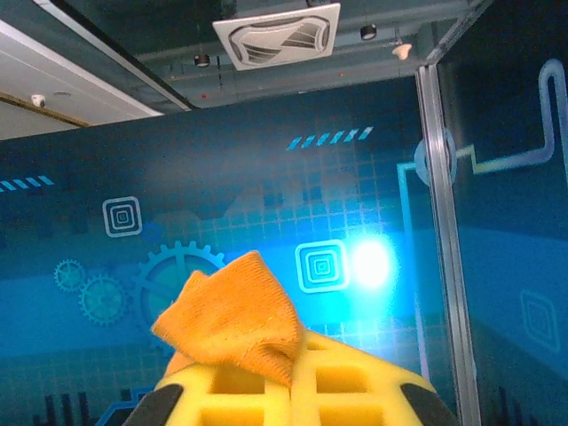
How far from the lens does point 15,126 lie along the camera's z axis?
3113mm

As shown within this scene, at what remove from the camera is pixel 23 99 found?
314.3cm

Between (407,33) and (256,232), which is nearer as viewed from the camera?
(256,232)

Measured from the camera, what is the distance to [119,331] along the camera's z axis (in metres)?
0.831

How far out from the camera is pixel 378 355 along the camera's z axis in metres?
0.787

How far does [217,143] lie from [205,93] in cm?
341.6

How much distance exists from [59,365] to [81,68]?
2862 mm

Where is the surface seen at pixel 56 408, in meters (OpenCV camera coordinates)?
(-0.564, 0.473, 0.846)

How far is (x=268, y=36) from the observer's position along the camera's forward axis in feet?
9.515

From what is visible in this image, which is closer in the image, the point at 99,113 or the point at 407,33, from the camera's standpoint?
the point at 407,33

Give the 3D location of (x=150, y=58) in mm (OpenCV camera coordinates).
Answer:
(-1242, -1460, 3175)

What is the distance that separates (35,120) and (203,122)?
3.411 meters

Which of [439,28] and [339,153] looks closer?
[339,153]

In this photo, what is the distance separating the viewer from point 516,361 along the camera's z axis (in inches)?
22.44

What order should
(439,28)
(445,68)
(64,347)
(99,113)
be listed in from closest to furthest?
(445,68), (64,347), (439,28), (99,113)

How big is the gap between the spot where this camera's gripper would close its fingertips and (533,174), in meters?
0.500

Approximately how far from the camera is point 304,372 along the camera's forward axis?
0.068 m

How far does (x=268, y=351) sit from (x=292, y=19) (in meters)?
3.097

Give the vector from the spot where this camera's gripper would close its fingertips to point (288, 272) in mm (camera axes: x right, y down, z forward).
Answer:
(7, 94, 704)

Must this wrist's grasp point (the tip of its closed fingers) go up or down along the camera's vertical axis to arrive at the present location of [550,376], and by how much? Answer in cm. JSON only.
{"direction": "down", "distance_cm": 19.1}

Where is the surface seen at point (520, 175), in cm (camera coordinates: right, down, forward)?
(33.4, -5.9, 48.8)

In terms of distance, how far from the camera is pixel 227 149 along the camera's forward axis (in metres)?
0.795

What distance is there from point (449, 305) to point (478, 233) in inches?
7.70

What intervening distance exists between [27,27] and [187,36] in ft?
3.752

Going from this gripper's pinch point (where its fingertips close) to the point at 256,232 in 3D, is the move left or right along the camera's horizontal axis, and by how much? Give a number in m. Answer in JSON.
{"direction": "left", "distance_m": 0.069}

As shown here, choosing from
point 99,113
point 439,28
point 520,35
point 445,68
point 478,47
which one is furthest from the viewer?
point 99,113

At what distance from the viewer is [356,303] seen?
2.583 feet
